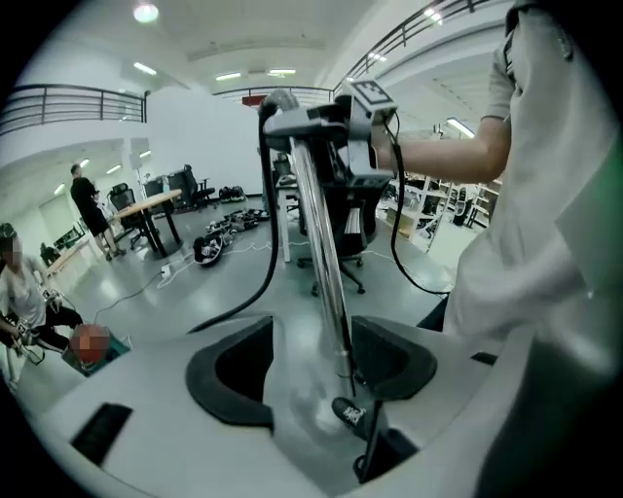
How far does the camera sit from the surface at (196, 197)? [feet] Roughly is fine. Answer: 10 feet
From the camera, how far is the surface at (299, 300)? [feet] Roughly is fine. Answer: 4 feet
Please give distance of the surface at (230, 155) from the surface at (263, 223). [feet] Roughly is fine. Answer: 9 feet
I need to know: is the surface at (230, 155) over 6 feet from the camera? Answer: yes
